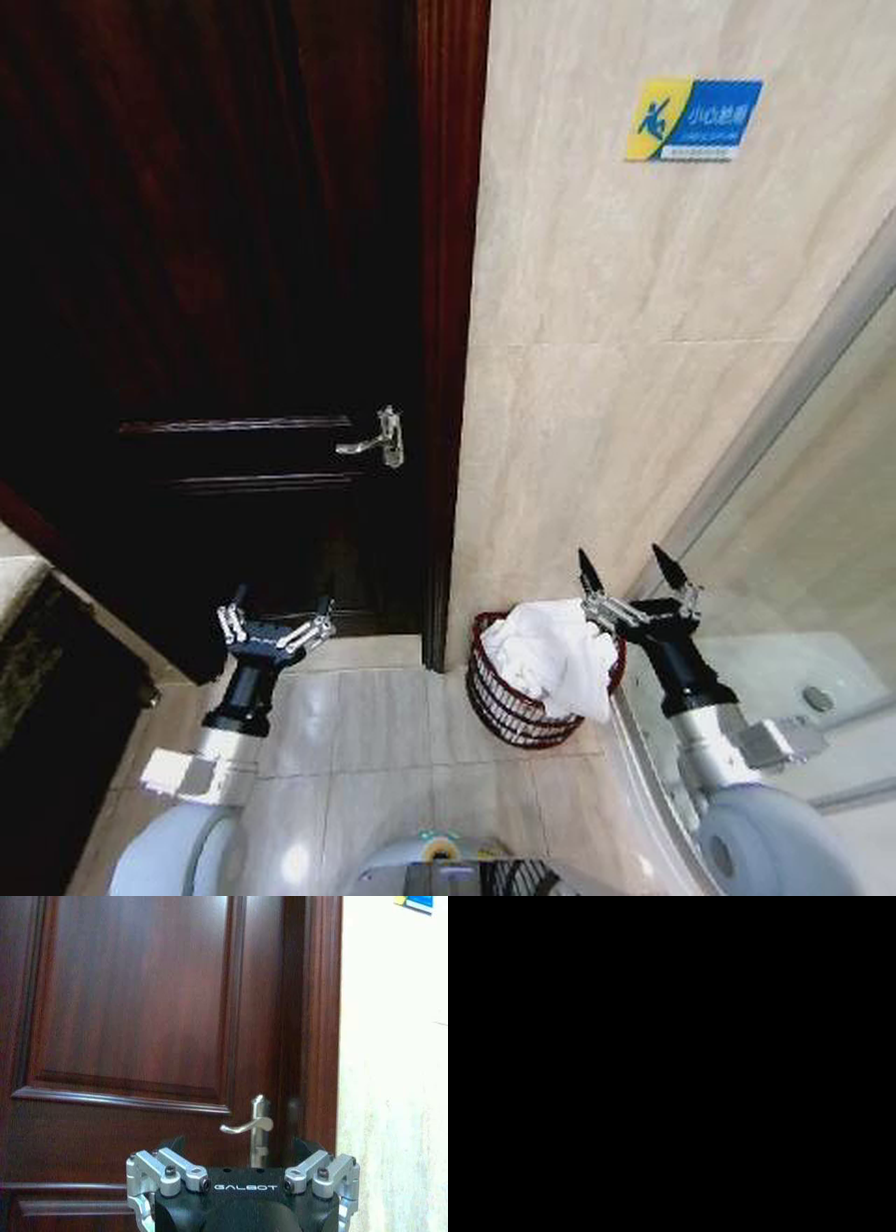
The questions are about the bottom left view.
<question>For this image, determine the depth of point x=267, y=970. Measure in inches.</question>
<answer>Around 22.4in.</answer>
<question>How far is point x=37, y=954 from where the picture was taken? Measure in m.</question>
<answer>It's about 0.456m away.</answer>
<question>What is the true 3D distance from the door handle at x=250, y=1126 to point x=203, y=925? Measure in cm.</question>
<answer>It's about 36.7cm.</answer>
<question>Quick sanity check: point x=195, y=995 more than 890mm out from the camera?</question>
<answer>no</answer>
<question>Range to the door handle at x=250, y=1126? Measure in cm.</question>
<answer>Close to 48.3cm.</answer>
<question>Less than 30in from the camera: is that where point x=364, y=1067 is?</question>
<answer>yes</answer>
